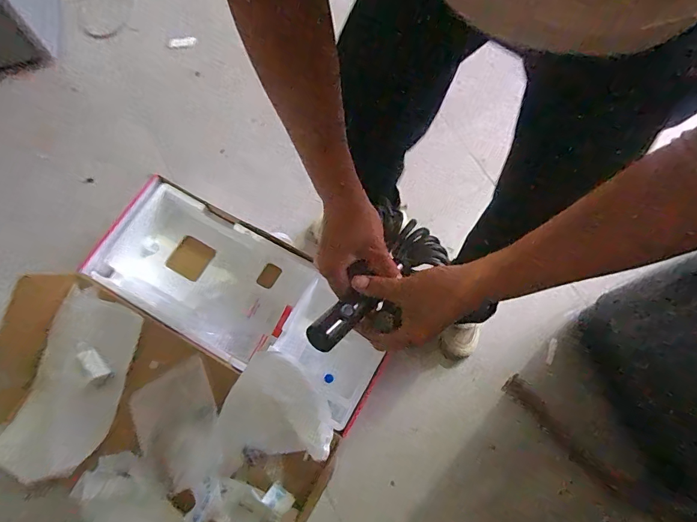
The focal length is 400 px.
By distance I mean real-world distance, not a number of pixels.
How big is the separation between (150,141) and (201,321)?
647 mm

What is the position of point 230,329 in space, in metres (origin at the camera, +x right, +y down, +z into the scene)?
(-0.286, 0.167, 0.931)

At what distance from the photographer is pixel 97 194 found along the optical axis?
1103mm

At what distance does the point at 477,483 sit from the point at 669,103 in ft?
2.489

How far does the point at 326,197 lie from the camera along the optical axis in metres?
0.402

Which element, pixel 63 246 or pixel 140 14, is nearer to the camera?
pixel 63 246

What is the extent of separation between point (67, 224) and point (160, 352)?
0.506 metres

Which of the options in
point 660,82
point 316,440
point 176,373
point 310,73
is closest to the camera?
point 310,73

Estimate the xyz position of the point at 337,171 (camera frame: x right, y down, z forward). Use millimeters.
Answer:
(-12, -85, 399)

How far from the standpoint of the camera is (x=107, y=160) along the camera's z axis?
1.120 meters

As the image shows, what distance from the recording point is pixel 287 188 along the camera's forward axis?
1.369 metres

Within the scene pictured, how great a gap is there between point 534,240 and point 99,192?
1.157 m

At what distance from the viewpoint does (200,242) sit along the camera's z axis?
1049mm

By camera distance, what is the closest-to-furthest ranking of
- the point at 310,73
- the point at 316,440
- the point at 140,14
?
the point at 310,73 → the point at 316,440 → the point at 140,14

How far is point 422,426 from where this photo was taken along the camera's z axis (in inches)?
35.49

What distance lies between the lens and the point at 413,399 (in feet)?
3.020

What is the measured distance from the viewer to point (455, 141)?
1.087 metres

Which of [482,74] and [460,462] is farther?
[482,74]

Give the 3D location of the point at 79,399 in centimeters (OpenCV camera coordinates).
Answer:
(-56.2, 29.0, 77.7)

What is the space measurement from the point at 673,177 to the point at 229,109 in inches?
51.89

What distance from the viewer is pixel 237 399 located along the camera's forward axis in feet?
2.637

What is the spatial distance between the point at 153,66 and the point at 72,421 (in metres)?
1.034
